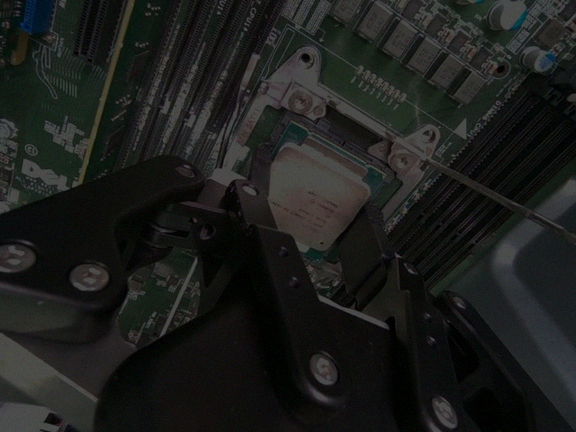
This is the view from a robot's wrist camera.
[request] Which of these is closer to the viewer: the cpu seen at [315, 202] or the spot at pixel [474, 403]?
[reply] spot at pixel [474, 403]
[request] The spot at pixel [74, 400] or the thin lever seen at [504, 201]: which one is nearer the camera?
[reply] spot at pixel [74, 400]
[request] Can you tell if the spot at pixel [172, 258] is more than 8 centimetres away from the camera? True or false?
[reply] True
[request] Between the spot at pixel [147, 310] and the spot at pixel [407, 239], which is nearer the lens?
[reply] spot at pixel [407, 239]
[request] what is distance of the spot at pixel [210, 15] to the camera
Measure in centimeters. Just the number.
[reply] 11.9
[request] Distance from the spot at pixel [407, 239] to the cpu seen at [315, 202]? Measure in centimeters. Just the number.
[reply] 5.0
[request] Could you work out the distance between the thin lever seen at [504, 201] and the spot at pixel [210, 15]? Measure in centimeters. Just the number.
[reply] 11.1
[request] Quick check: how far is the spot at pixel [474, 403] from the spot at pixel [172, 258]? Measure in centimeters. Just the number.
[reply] 14.0
